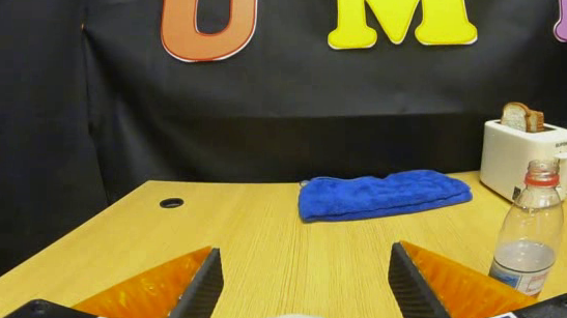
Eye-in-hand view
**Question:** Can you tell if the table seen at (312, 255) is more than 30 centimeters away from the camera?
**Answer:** Yep.

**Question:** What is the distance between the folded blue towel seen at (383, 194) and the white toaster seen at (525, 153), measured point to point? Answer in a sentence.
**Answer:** The real-world distance between the folded blue towel seen at (383, 194) and the white toaster seen at (525, 153) is approximately 27.9 centimeters.

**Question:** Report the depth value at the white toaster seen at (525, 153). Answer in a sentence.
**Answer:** The camera's distance to the white toaster seen at (525, 153) comes out to 46.3 centimeters.

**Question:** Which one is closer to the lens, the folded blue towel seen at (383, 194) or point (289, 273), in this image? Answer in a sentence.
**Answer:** Checking the folded blue towel seen at (383, 194) against point (289, 273), the one with less depth is point (289, 273).

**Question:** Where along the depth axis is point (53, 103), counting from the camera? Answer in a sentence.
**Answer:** The camera is separated from point (53, 103) by 73.4 centimeters.

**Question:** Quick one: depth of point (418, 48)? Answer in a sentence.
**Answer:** Point (418, 48) is at a depth of 62.7 centimeters.

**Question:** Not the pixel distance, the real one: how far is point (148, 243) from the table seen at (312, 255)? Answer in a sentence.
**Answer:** The distance from point (148, 243) to the table seen at (312, 255) is 27.1 centimeters.

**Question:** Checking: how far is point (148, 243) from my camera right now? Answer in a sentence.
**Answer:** The distance between the lens and point (148, 243) is 51.4 centimeters.

